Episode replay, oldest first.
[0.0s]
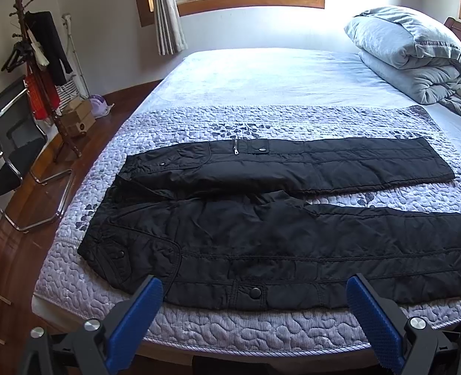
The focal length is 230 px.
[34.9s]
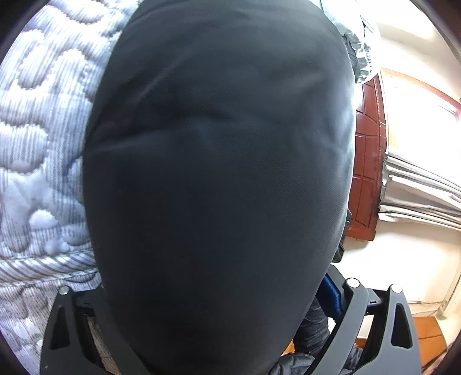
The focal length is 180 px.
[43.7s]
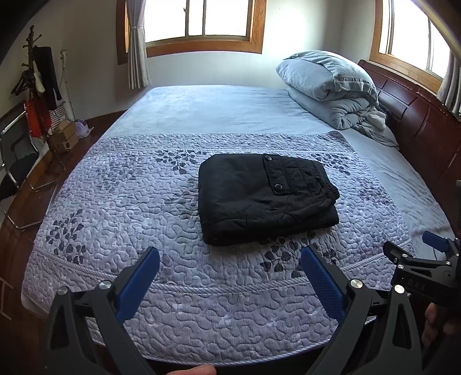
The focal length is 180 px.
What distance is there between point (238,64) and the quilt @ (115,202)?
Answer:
Approximately 191.7 cm
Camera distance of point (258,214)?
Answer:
Approximately 33.3 cm
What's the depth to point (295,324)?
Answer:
Approximately 25.5 cm
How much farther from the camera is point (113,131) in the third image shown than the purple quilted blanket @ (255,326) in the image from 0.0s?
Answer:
45.2 cm
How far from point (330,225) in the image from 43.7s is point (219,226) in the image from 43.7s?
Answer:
Approximately 28.8 cm
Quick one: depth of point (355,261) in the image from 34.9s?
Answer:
Approximately 111.8 cm
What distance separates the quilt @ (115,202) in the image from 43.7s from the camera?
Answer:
Approximately 42.2 cm
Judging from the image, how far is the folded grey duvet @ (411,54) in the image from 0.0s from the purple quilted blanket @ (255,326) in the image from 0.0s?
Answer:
Approximately 124.6 cm
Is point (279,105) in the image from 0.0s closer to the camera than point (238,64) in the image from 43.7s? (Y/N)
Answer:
Y
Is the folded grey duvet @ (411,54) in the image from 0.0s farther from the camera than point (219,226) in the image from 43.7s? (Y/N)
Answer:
Y
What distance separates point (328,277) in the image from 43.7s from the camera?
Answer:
Approximately 8.0 cm
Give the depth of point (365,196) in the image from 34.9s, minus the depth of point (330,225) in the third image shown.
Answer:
67.9 cm
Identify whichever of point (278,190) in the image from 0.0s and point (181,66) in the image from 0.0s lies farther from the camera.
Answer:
Point (181,66) in the image from 0.0s
